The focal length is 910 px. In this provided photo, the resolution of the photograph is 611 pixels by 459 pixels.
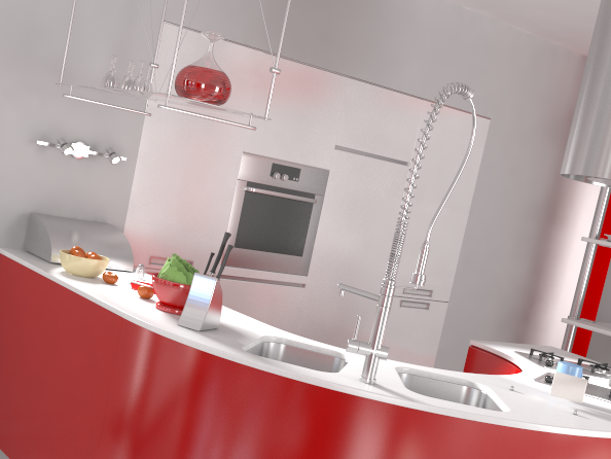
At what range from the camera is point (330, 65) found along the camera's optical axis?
4953mm

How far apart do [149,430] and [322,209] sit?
2.42 m

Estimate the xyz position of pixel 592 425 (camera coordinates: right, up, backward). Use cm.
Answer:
(86, -59, -282)

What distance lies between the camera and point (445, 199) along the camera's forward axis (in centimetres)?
280

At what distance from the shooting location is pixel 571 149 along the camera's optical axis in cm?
362

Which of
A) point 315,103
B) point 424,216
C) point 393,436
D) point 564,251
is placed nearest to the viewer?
point 393,436

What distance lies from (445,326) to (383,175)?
1184mm

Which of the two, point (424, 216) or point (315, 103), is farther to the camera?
point (424, 216)

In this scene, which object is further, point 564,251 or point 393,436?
point 564,251

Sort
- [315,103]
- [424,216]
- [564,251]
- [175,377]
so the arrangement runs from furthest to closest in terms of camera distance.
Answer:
[564,251]
[424,216]
[315,103]
[175,377]

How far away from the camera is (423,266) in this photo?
9.13 feet

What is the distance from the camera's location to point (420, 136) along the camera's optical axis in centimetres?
546

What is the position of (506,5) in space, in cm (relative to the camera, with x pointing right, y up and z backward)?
(111, 124, -527)

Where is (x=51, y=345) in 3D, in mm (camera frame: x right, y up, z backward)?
(-971, -443, -3413)

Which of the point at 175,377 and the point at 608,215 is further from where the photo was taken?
the point at 608,215

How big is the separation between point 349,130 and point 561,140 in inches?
73.8

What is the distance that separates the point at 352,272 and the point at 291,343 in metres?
2.16

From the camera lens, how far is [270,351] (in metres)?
3.17

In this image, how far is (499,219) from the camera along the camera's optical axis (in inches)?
238

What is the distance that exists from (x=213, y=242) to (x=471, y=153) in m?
1.93

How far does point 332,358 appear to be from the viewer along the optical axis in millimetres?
3151

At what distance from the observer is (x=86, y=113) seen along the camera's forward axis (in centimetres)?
411

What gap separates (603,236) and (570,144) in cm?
317
